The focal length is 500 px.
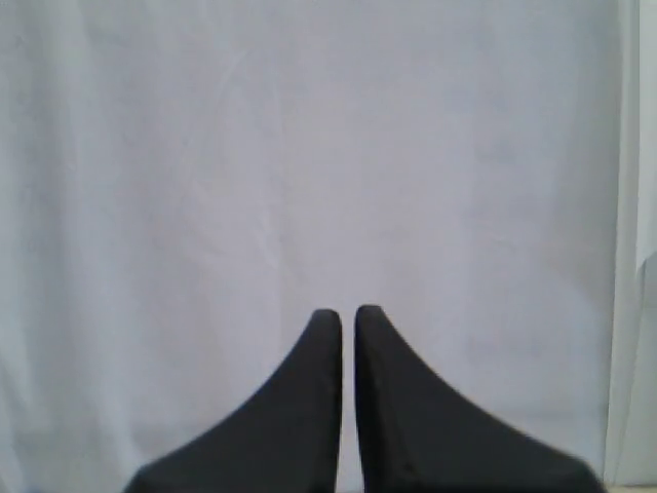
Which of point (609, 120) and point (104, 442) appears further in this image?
point (104, 442)

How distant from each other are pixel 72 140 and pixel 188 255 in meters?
0.227

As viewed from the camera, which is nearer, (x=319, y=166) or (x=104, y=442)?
(x=319, y=166)

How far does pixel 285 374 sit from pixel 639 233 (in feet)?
2.328

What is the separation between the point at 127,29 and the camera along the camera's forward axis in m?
0.692

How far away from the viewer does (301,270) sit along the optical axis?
719 mm

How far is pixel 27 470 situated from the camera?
0.799m

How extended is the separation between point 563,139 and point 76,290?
2.339 ft

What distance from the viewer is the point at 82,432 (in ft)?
2.565

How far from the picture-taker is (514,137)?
2.218ft

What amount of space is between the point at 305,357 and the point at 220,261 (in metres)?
0.651

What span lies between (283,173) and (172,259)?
0.204 metres

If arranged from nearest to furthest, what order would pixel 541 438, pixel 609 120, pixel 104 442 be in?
pixel 609 120
pixel 541 438
pixel 104 442

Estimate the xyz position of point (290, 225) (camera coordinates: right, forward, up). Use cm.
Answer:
(-5.3, 71.1, 0.2)

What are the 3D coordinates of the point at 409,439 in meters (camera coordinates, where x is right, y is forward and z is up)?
(0.010, 0.064, -0.027)

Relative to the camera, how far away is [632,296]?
26.99 inches

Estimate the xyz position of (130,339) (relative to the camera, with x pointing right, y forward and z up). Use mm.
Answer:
(-291, 753, -166)

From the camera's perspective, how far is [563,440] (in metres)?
0.728

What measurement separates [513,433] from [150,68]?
0.727m

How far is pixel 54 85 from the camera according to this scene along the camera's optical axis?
0.709 meters

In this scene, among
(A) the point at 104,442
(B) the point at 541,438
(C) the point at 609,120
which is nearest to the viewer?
(C) the point at 609,120

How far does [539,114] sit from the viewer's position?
2.199 feet
